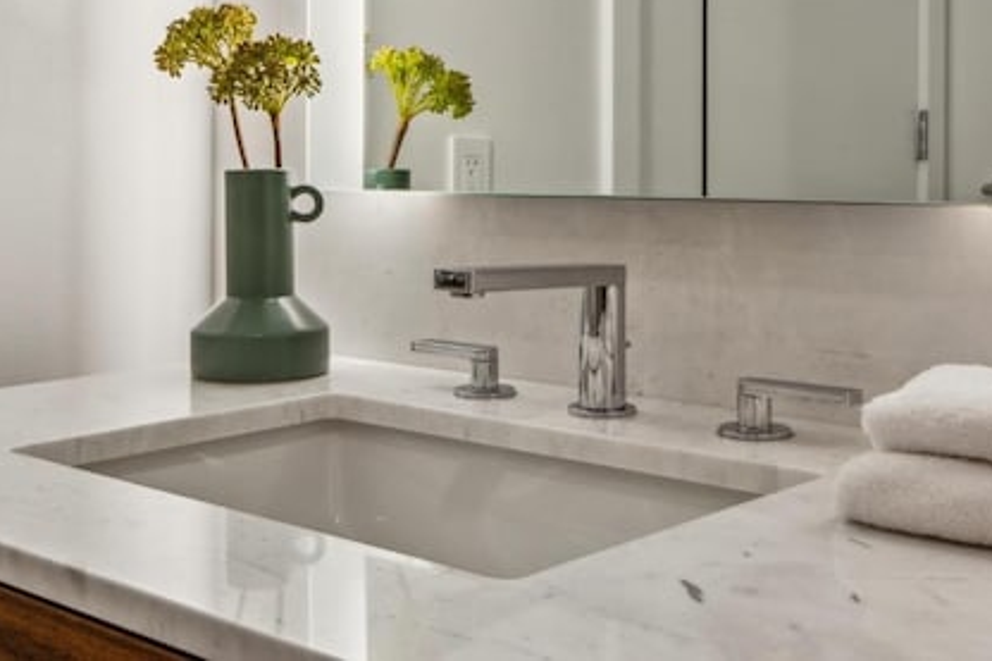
larger camera distance the green ceramic vase or the chrome faucet handle located at x=764, y=406: green ceramic vase
3D dist the undermount sink basin located at x=428, y=492 to the faucet spout located at x=592, y=320 (m): 0.21
the undermount sink basin vs the green ceramic vase bigger: undermount sink basin
the chrome faucet handle located at x=764, y=406 vs the faucet spout bigger: faucet spout
Euclidean distance the chrome faucet handle located at x=764, y=406 to the green ceramic vase located at x=261, y=289 (m): 0.52
depth of the faucet spout (m): 1.83
